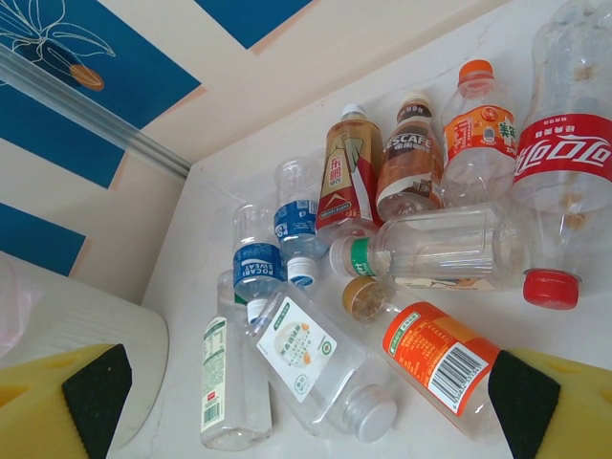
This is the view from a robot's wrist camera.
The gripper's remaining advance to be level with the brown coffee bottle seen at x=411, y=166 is 253 millimetres.
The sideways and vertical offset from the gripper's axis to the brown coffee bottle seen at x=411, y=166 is 91 millimetres to the right and 27 millimetres down.
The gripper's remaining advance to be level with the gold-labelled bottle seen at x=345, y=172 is 296 millimetres.
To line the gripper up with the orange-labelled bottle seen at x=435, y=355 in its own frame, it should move 83 millimetres to the right and 111 millimetres down.
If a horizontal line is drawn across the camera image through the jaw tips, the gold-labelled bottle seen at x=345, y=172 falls above it.
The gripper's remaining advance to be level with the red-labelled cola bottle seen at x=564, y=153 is 173 millimetres.
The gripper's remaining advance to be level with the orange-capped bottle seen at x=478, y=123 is 244 millimetres.
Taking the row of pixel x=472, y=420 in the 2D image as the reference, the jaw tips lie above it.
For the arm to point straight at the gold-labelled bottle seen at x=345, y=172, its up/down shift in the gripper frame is 47 millimetres down.
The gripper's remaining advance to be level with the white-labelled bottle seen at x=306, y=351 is 180 millimetres.
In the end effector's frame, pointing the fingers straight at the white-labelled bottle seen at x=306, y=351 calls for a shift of 1 millimetre to the left and 174 millimetres down.
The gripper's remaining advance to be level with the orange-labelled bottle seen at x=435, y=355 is 113 millimetres.
